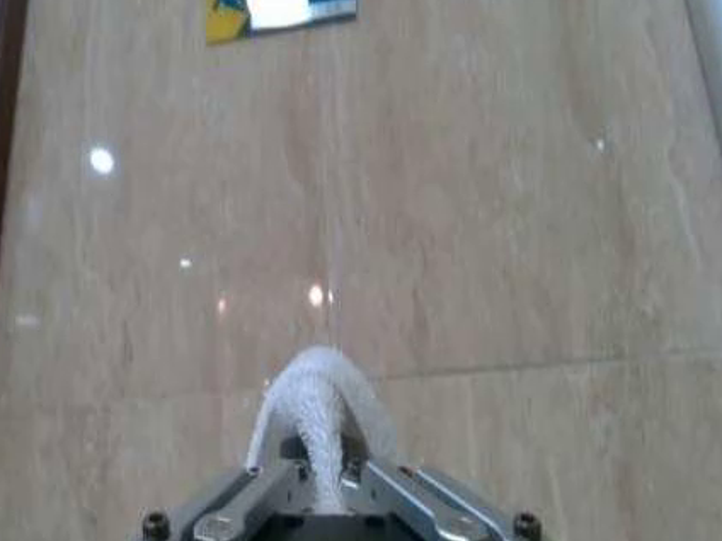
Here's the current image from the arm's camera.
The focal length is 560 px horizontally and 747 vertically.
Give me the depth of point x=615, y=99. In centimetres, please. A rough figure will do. About 40 centimetres.
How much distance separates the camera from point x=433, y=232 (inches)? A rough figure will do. About 15 inches from the camera.
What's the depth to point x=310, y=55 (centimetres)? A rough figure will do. 42 centimetres, roughly.
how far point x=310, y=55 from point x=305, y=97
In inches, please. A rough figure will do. It comes to 1 inch.
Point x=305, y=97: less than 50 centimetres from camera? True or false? true
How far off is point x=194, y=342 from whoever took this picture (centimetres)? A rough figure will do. That's 36 centimetres.
